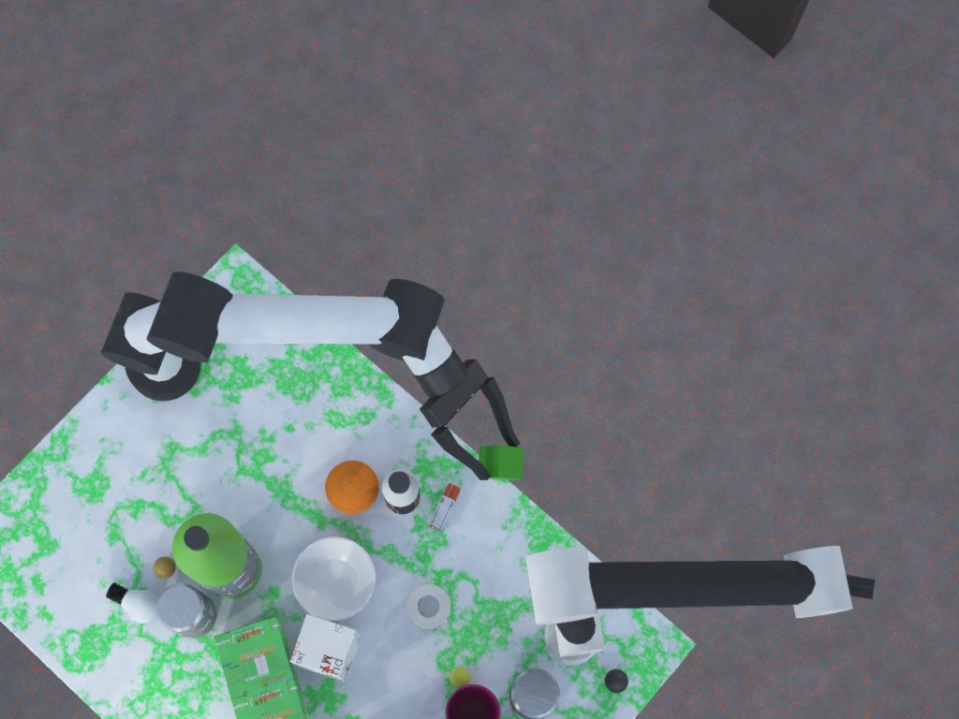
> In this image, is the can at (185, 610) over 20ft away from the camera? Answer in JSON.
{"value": false}
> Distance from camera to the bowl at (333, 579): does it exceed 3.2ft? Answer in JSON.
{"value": true}
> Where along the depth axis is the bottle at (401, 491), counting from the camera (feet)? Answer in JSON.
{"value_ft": 6.9}
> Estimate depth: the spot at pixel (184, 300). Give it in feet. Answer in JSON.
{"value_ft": 6.2}
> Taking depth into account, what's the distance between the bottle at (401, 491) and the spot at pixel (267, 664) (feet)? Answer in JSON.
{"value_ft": 1.0}
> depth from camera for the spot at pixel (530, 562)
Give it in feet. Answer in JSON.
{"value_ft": 4.9}
